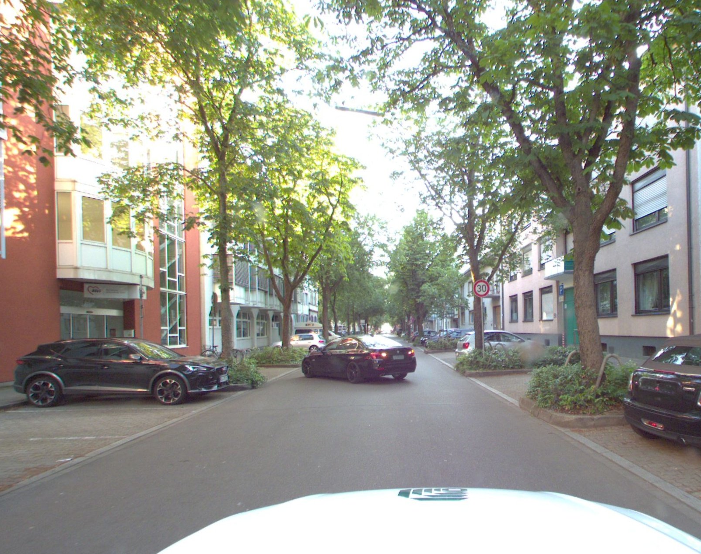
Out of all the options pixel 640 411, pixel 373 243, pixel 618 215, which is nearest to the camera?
pixel 640 411

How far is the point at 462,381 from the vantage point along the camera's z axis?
12.0 meters

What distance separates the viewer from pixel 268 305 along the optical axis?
35.2 m

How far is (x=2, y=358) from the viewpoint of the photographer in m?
13.7

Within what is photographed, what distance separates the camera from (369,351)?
1226cm

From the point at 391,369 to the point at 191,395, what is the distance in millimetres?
5084

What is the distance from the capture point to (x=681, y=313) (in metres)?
11.6

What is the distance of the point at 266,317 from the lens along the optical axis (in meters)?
40.3

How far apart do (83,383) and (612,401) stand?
36.1 feet

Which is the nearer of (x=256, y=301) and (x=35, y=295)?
(x=35, y=295)

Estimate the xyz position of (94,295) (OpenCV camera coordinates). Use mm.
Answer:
(-8923, 780, 17272)

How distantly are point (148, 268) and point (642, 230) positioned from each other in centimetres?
1896

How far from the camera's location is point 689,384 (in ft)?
13.2

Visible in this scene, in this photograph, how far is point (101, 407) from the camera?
1041cm

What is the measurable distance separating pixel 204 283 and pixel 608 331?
21.9 meters

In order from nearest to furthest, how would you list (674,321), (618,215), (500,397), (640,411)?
(640,411) → (618,215) → (500,397) → (674,321)

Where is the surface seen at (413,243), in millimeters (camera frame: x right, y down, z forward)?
(6167, -3055, 39956)

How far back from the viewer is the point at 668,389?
4.21 metres

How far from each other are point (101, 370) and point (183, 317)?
1458cm

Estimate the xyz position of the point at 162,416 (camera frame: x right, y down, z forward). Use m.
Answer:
(-3.62, 2.77, 8.97)

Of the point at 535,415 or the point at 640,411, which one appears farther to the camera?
the point at 535,415

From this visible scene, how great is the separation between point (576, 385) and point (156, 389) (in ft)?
29.6

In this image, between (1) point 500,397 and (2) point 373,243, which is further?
(2) point 373,243
